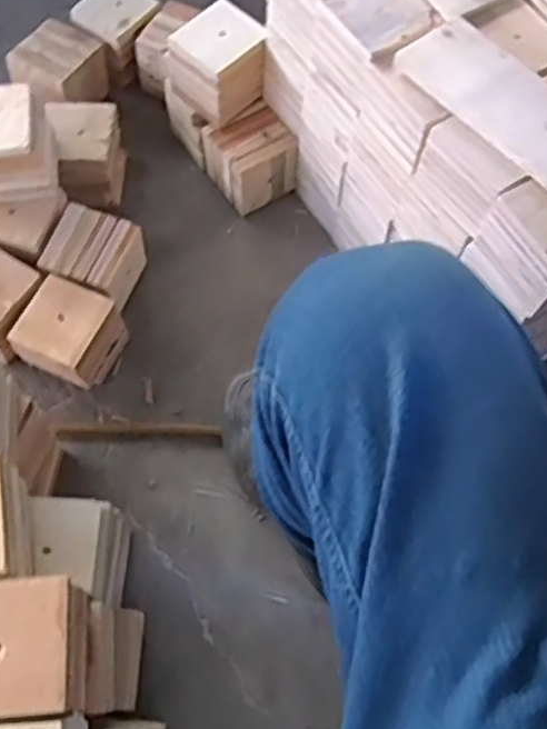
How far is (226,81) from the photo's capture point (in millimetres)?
906

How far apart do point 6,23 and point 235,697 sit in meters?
1.02

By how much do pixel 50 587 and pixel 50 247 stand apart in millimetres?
470

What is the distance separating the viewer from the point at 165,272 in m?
0.99

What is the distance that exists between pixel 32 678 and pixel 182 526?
335 millimetres

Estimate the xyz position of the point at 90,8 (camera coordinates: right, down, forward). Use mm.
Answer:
(-252, -490, 1053)

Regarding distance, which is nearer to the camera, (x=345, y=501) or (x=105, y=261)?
(x=345, y=501)

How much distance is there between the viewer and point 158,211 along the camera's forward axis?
1032 millimetres

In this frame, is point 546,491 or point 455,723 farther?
point 546,491

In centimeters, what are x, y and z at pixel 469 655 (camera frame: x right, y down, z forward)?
(8.8, 13.1, 34.7)

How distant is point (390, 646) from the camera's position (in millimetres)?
357

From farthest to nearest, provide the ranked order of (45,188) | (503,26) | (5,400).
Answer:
(45,188) → (503,26) → (5,400)

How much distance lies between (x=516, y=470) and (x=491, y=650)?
0.08 m

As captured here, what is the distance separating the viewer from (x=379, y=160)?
0.82m

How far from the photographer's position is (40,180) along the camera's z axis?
2.886ft

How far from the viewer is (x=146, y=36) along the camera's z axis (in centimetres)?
103.0

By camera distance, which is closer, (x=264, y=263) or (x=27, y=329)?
(x=27, y=329)

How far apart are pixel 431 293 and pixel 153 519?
54.8 centimetres

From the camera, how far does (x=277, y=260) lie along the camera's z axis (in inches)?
39.28

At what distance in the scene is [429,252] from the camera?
1.373ft

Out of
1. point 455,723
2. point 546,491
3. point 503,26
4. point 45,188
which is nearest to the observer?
point 455,723

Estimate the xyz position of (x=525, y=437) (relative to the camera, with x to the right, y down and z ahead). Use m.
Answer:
(0.126, 0.036, 0.386)

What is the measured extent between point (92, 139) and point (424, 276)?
2.247 ft
